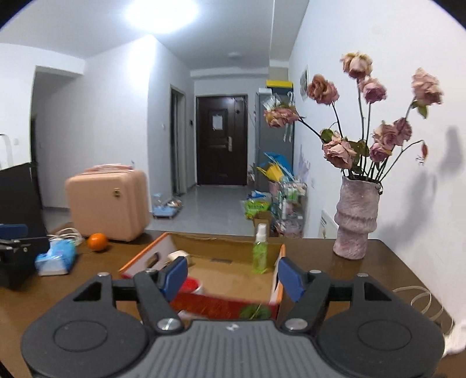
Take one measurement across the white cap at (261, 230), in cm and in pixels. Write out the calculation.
True size ≈ 4.4 cm
Edges: (261, 223), (261, 242)
Apparent size = 242 - 223 = 19 px
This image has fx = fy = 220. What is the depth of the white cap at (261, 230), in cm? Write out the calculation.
Depth = focal length * true size / apparent size = 220 * 4.4 / 19 = 50.9 cm
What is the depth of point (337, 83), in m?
1.114
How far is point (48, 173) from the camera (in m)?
2.938
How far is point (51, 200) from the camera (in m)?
3.096
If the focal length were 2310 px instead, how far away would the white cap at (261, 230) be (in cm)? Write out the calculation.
Depth = focal length * true size / apparent size = 2310 * 4.4 / 19 = 534.9 cm
